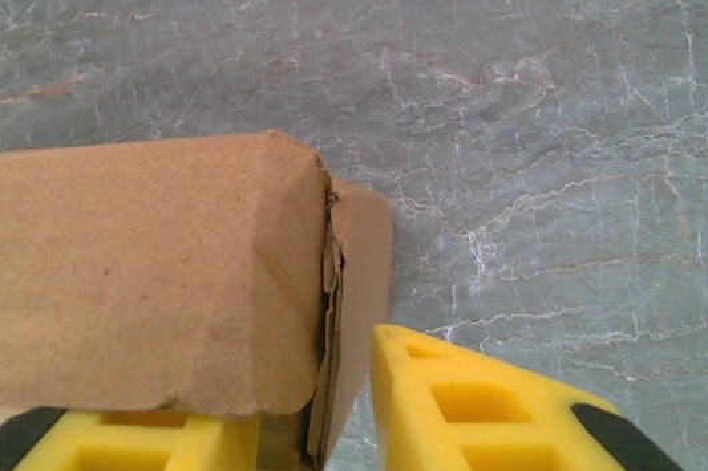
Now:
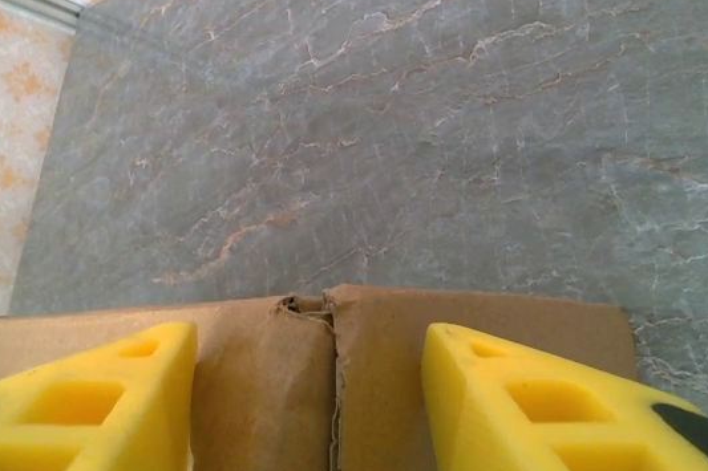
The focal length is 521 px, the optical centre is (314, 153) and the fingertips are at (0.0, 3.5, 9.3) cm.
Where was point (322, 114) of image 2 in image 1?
out of view
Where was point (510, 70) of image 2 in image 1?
out of view
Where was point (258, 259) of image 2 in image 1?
[16, 135]
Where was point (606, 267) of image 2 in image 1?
[378, 134]
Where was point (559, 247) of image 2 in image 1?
[344, 119]
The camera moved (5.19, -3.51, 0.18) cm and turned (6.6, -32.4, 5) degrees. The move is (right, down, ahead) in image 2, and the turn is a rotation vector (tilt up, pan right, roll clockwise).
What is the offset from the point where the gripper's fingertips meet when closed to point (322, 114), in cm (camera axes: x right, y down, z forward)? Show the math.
Match in image 1: out of view, so can't triangulate
Depth ≈ 33.0 cm
Right of the camera = (x − centre x) × depth / focal length = (322 − 314) × 33.0 / 521 = 0.5 cm
Down from the camera = (y − centre y) × depth / focal length = (114 − 153) × 33.0 / 521 = -2.5 cm
From the fingertips = (right, down, depth) − fingertips = (0.5, -2.5, 33.0) − (0.0, 3.5, 9.3) = (0.5, -6.0, 23.7) cm
Would the fingertips close on that exact spot? no
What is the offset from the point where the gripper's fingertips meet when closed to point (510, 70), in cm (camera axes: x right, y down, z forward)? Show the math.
Match in image 1: out of view, so can't triangulate
Depth ≈ 24.5 cm
Right of the camera = (x − centre x) × depth / focal length = (510 − 314) × 24.5 / 521 = 9.2 cm
Down from the camera = (y − centre y) × depth / focal length = (70 − 153) × 24.5 / 521 = -3.9 cm
From the fingertips = (right, down, depth) − fingertips = (9.2, -3.9, 24.5) − (0.0, 3.5, 9.3) = (9.2, -7.4, 15.2) cm
Would the fingertips close on that exact spot? no
